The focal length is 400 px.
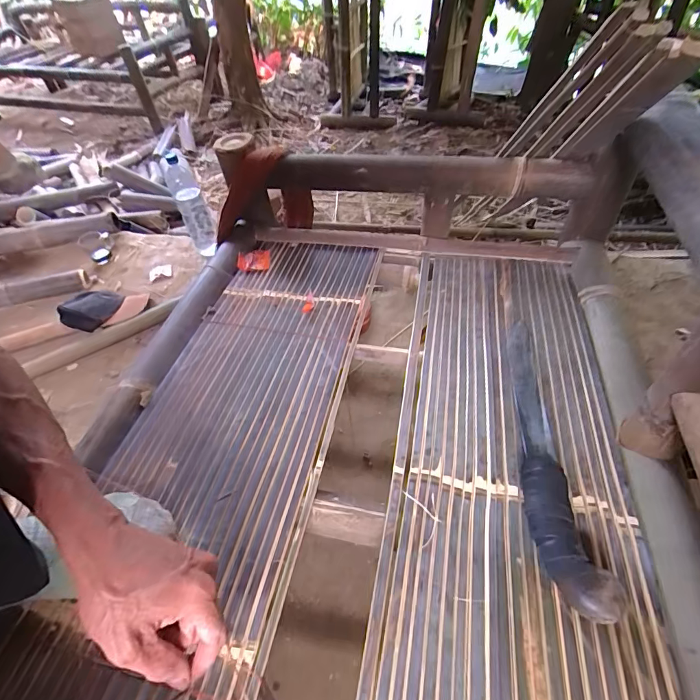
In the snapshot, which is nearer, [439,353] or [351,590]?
[439,353]

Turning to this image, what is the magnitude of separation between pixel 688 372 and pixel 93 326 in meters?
1.234

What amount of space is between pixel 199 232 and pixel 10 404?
1027 millimetres

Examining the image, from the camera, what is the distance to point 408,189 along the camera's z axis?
704 millimetres

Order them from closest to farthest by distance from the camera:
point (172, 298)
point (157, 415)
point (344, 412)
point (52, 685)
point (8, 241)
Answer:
point (52, 685)
point (157, 415)
point (344, 412)
point (172, 298)
point (8, 241)

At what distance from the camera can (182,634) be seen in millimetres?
311

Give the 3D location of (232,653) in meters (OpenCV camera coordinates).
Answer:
(-0.101, 0.262, 0.349)

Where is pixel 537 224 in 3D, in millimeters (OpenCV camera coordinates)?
(731, -488, 1577)

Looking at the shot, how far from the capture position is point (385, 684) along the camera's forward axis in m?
0.323

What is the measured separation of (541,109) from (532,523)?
1.552 ft

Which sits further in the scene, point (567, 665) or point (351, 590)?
point (351, 590)

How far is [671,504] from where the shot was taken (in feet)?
1.303

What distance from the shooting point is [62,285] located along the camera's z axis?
1233 mm

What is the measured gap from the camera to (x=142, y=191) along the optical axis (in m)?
1.806

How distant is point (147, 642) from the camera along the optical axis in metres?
0.285

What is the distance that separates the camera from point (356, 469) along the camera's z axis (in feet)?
2.725

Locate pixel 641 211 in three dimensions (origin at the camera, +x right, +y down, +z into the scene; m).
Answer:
(1.189, -0.564, 1.653)

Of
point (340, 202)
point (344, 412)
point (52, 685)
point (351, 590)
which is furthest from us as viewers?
point (340, 202)

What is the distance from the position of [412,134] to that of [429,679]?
2625 mm

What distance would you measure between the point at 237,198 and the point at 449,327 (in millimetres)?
463

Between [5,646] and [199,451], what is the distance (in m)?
0.234

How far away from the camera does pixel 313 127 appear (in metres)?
2.452

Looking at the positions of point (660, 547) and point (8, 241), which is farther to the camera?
point (8, 241)
